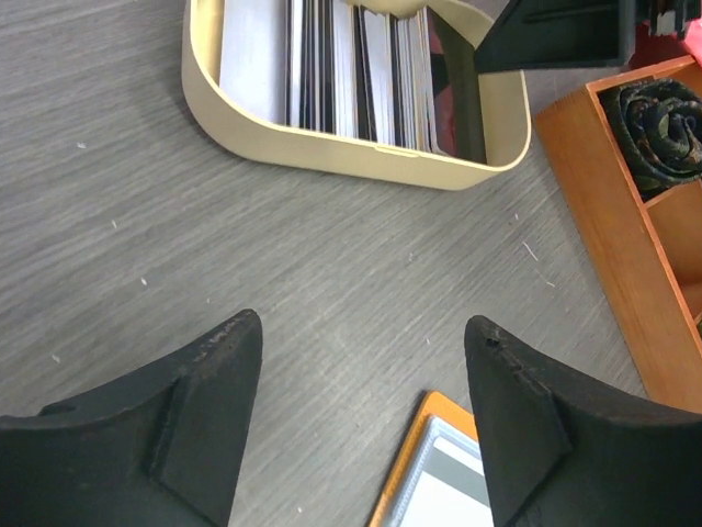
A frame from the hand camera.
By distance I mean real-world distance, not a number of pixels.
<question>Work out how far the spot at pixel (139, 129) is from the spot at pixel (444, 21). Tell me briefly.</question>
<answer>Around 17.9 cm, point to point.</answer>
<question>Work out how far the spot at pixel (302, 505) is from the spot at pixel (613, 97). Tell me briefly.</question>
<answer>Around 30.5 cm, point to point.</answer>
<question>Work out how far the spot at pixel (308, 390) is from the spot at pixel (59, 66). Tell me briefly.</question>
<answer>Around 17.9 cm, point to point.</answer>
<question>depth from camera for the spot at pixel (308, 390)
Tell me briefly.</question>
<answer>That's 22.6 cm.</answer>
